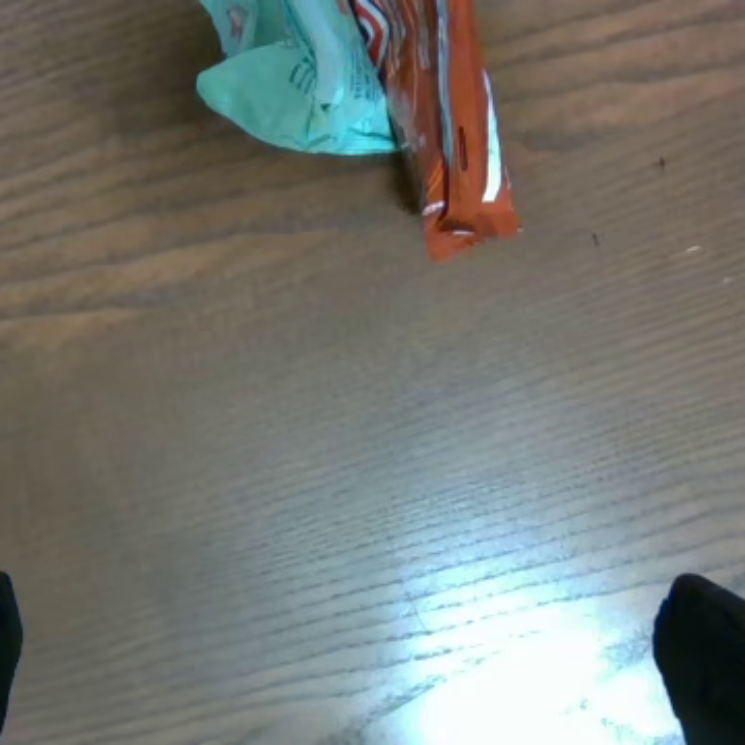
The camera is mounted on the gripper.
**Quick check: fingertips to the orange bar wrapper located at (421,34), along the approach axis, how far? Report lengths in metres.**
0.193 m

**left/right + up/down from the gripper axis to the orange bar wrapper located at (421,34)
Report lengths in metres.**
0.032 m right / 0.076 m up

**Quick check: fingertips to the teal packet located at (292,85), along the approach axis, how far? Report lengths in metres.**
0.173 m

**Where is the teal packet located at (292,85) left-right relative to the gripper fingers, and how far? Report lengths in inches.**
0.5 in left

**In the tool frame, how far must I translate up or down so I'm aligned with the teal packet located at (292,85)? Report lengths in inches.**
2.4 in up

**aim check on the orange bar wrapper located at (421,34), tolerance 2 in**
Nope

